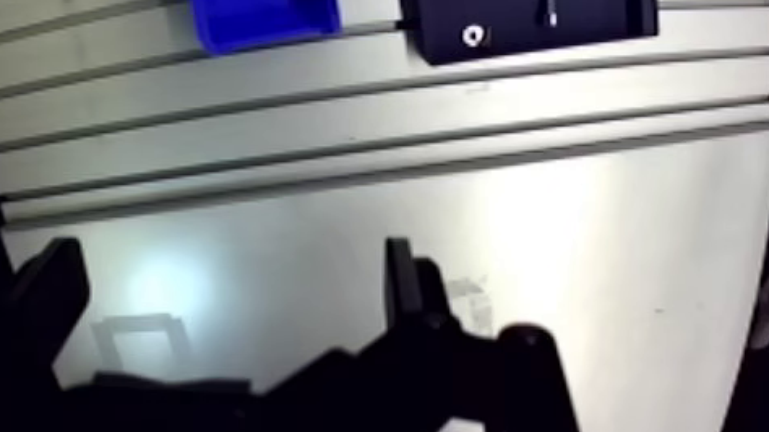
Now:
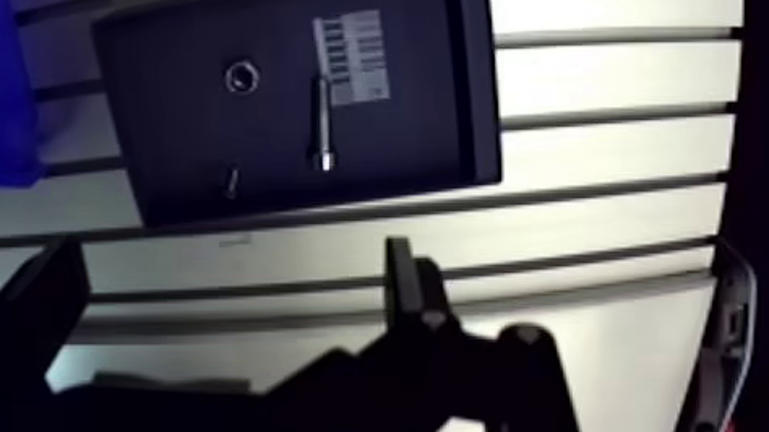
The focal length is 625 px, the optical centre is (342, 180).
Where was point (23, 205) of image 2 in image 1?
[301, 64]
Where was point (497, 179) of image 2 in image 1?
[655, 34]
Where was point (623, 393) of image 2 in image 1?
[729, 220]
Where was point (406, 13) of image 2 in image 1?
out of view
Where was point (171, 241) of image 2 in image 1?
[428, 89]
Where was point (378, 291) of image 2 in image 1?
[571, 129]
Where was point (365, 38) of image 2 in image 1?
out of view
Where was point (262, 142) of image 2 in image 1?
[507, 8]
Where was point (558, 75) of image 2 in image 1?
out of view
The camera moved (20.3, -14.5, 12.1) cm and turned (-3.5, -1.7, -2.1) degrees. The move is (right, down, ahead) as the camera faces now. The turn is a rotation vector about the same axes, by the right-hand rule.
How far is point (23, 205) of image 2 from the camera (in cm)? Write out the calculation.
Same point in image 1: (301, 64)
Lens distortion: too large to triangulate
Depth by eye ≈ 38.5 cm
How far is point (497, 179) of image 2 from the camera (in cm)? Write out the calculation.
Same point in image 1: (655, 34)
Lens distortion: too large to triangulate
Depth by eye ≈ 34.1 cm
